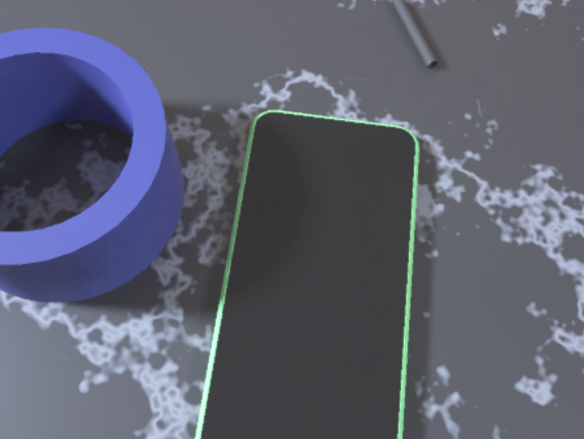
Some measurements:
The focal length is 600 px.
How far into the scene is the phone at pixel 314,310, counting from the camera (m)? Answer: About 0.244 m from the camera.
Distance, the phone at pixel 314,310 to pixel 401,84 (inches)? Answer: Around 4.9 in, point to point.
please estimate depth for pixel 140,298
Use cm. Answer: About 25.2 cm from the camera.
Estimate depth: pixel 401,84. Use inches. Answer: Depth: 11.7 in.
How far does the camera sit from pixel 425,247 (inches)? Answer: Approximately 10.4 in.
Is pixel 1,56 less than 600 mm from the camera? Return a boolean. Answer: true
